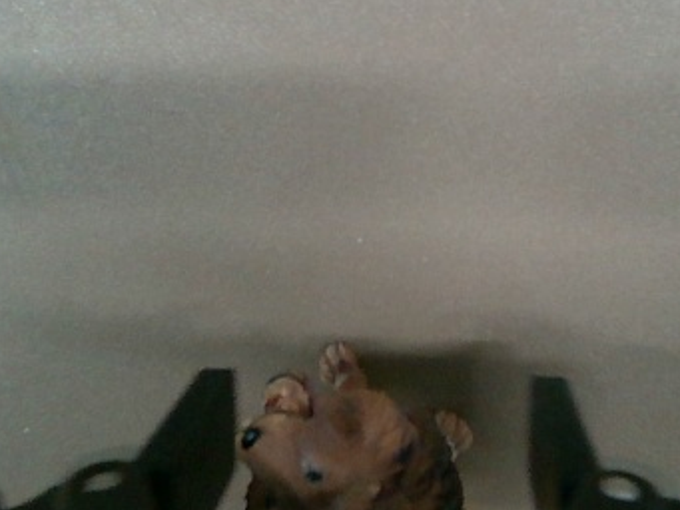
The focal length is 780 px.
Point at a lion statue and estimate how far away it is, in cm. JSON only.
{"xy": [353, 501], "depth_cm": 11.3}
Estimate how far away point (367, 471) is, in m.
0.115
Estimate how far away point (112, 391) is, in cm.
18.3
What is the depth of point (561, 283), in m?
0.172
